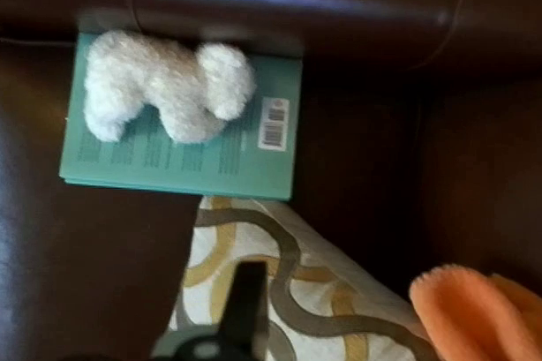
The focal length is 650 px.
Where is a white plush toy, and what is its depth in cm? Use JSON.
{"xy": [144, 71], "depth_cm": 63.5}
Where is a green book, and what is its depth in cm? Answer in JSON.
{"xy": [242, 165], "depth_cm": 69.9}
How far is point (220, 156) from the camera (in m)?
0.697
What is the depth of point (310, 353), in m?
0.563
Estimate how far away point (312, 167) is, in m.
0.728
